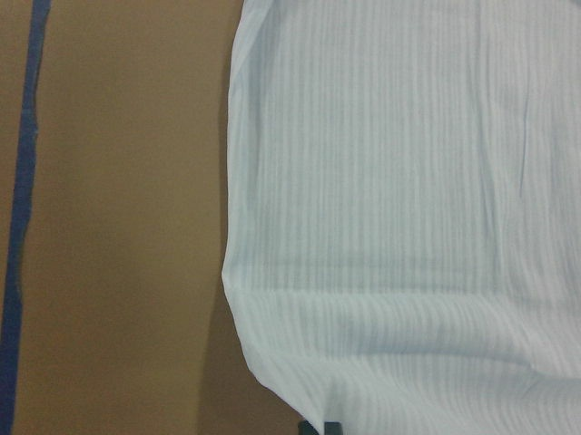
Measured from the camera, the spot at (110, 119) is 22.6 centimeters away.
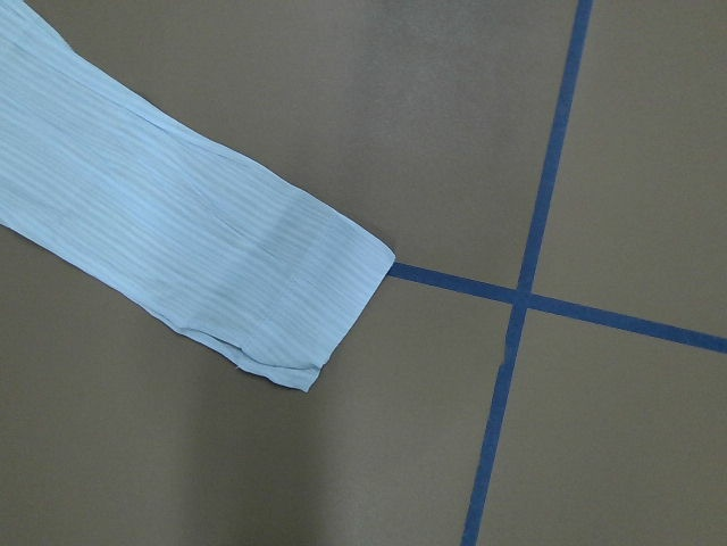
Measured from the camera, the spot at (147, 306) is 34.7 centimeters away.
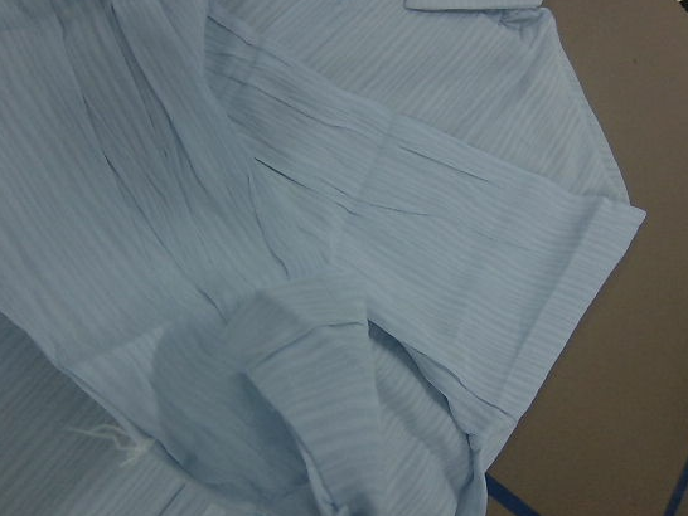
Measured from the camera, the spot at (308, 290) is 23.6 centimeters away.
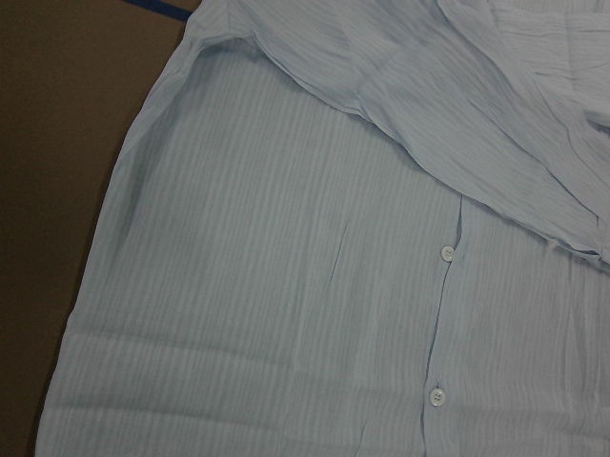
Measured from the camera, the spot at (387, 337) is 32.8 centimeters away.
